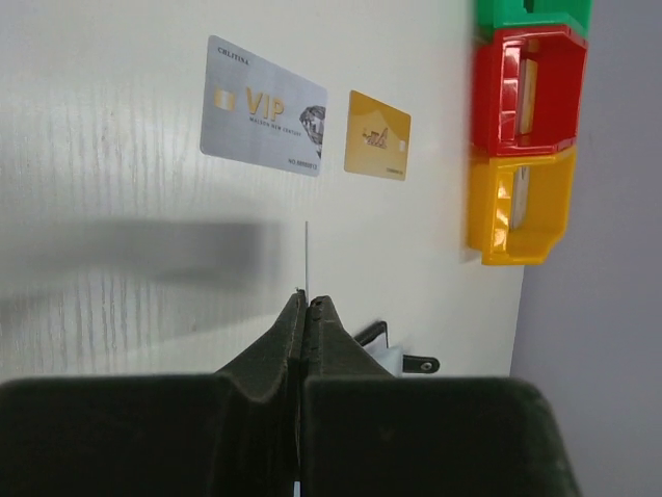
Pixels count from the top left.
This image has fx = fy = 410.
Is the silver VIP card located at column 263, row 105 further away from the camera than the silver-grey credit card located at column 308, row 250? No
Next: the white counter located at column 112, row 301 or the gold card located at column 378, row 149, which is closer to the camera? white counter
Camera distance of the surface at column 276, row 433? I need it in meters. 0.051
Quick one: depth of the surface at column 170, row 137? I need it in meters. 0.176
I need to know if the surface at column 449, row 269 is closer than 0.18 meters to the camera. No
I want to know how far the surface at column 339, row 82 is from the camera. I need it in meters. 0.259
